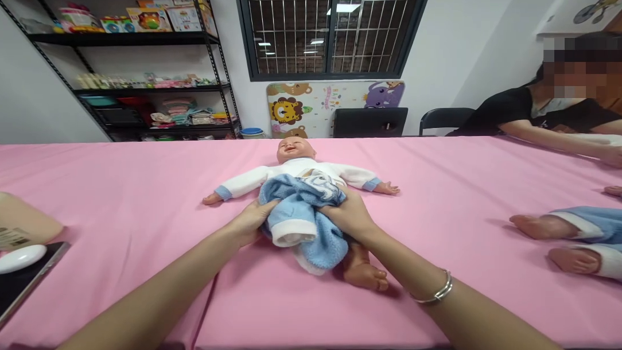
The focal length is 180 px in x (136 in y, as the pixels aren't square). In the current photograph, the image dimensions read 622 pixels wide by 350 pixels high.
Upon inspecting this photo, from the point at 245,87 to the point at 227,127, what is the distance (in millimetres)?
602

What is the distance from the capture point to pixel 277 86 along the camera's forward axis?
1.91m

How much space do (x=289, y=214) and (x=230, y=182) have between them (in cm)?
22.9

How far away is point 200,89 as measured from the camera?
1.73 m

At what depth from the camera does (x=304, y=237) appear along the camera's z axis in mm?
248

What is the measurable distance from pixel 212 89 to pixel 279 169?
1.98 meters

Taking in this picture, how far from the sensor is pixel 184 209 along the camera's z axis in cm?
38.7

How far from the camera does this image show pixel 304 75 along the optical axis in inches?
80.01

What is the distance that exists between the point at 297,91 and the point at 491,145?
1.77 m

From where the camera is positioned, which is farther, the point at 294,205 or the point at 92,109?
the point at 92,109

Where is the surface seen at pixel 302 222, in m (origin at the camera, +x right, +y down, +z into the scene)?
(-0.012, 0.078, 0.227)

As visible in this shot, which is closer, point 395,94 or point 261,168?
point 261,168

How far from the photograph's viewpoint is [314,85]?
6.535 ft

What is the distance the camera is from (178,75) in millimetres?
1752

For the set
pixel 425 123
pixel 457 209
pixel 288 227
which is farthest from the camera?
pixel 425 123

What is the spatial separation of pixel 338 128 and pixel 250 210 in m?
2.26

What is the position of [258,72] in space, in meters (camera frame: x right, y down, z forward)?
(-0.556, -1.420, 1.853)

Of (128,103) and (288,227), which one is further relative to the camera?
(128,103)

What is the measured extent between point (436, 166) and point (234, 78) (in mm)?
2174

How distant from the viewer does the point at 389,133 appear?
8.016 ft

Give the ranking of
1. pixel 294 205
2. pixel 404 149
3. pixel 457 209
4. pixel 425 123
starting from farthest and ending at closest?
1. pixel 425 123
2. pixel 404 149
3. pixel 457 209
4. pixel 294 205

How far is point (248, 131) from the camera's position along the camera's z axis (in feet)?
6.80

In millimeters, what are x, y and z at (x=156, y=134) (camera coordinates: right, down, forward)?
(-1895, -651, 2065)
